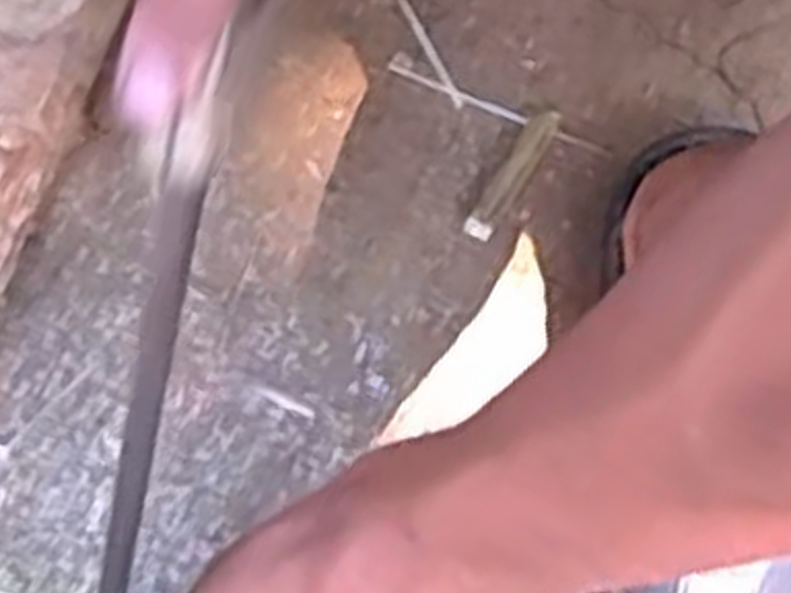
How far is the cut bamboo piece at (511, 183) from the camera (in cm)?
56.8
